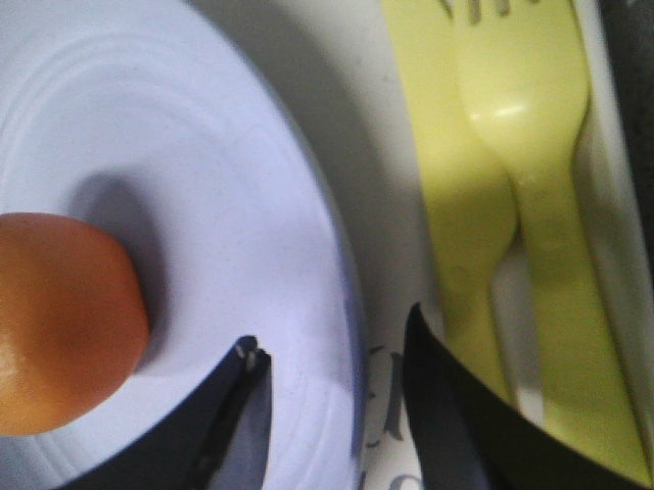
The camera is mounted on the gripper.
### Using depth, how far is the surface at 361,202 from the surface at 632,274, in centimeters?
Roughly 6.5 cm.

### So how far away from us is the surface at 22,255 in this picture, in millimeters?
It's roughly 143 mm from the lens.

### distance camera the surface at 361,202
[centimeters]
It's roughly 13.7 cm from the lens.

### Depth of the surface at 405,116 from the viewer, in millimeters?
Approximately 128 mm.

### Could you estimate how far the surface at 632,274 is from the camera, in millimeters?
I'd estimate 103 mm.

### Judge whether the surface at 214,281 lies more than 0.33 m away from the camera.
no

